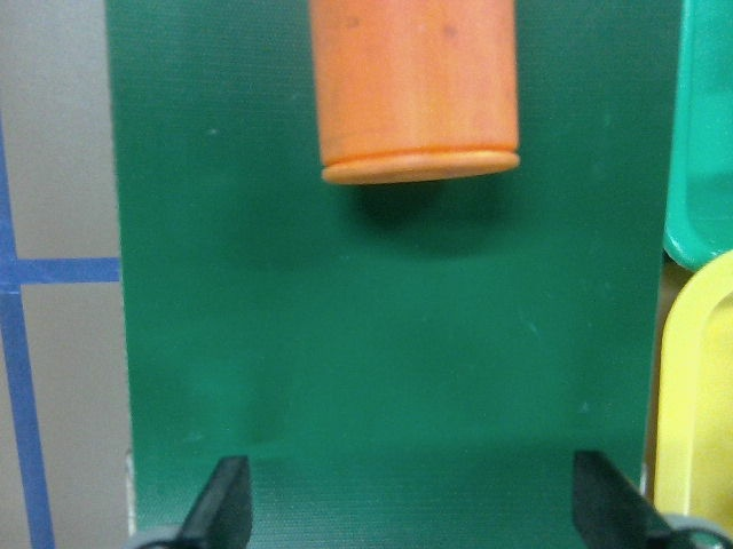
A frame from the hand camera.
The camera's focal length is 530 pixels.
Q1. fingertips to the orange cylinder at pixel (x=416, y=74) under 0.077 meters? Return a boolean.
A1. false

